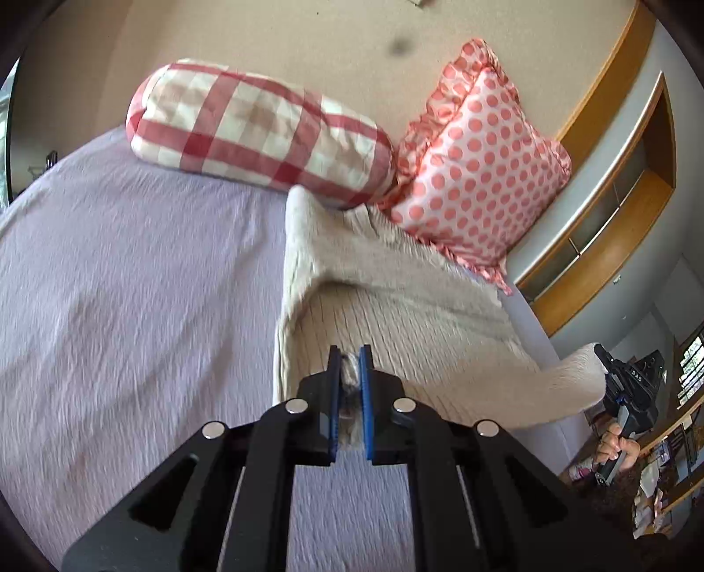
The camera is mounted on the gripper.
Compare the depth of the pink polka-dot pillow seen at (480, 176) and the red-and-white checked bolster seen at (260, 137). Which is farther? The pink polka-dot pillow.
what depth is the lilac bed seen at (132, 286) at 161 millimetres.
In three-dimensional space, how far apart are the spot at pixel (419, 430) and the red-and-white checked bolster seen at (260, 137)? 350 millimetres.
